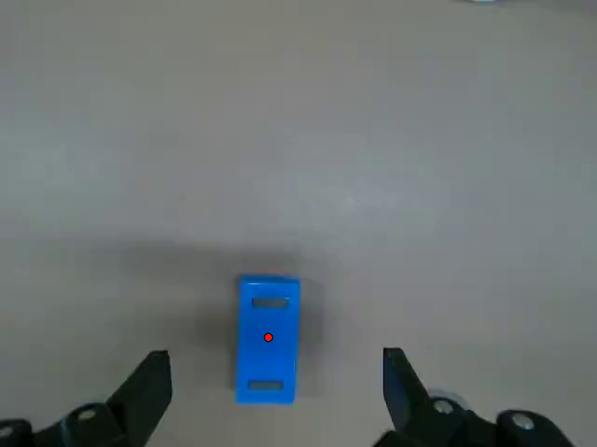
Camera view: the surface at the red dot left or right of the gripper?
Pretty sure it's left.
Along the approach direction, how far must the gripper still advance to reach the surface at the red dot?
Around 15.1 centimetres to go.
